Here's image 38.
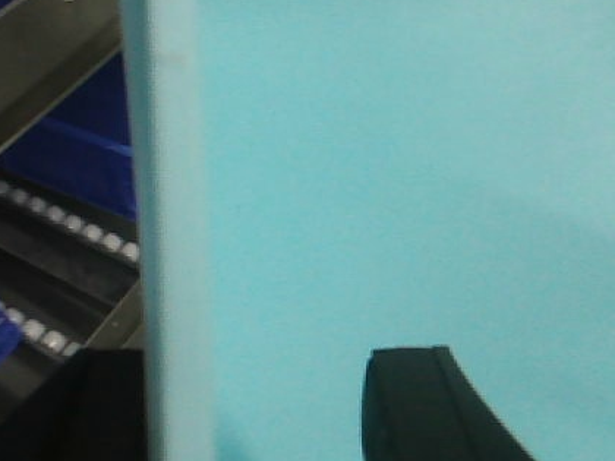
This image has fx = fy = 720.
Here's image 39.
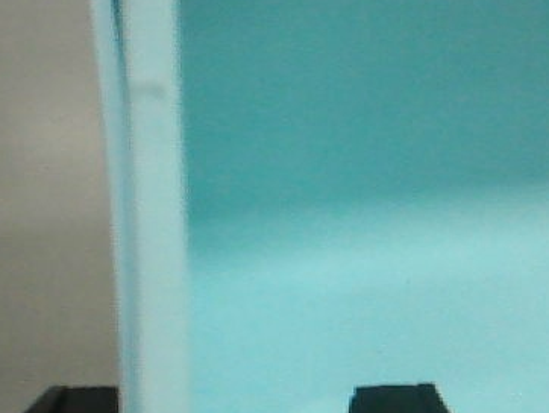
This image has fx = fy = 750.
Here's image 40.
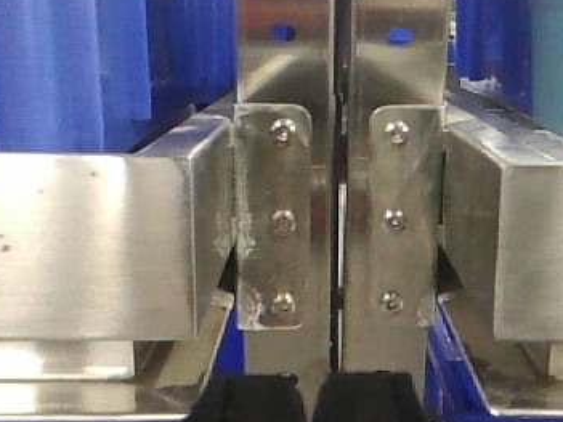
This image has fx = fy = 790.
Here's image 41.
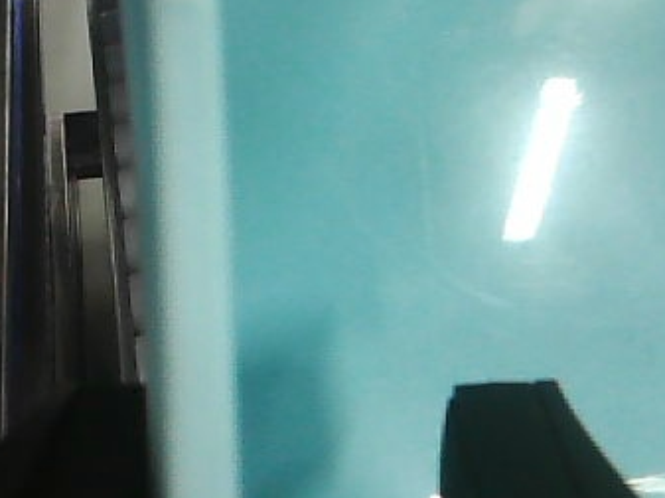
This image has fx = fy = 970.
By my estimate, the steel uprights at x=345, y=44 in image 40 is 38 centimetres from the camera.
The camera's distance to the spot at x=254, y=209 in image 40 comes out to 39 centimetres.
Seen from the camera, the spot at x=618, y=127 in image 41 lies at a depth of 17 centimetres.
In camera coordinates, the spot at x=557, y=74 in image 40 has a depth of 51 centimetres.
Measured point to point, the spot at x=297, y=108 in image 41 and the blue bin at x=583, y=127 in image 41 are 5 centimetres apart.
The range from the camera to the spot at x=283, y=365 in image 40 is 43 centimetres.
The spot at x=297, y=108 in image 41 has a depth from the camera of 17 centimetres.
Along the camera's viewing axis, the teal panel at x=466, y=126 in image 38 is 19 centimetres out.
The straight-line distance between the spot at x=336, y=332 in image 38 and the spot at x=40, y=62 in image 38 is 42 centimetres.
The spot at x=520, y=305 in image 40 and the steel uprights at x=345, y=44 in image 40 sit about 15 centimetres from each other.
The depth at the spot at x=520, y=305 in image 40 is 31 centimetres.
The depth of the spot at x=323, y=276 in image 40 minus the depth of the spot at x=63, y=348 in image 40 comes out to 10 centimetres.
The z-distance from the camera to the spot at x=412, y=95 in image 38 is 18 centimetres.
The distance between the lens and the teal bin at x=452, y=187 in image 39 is 23 centimetres.
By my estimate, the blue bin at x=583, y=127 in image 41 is 17 centimetres from the camera.
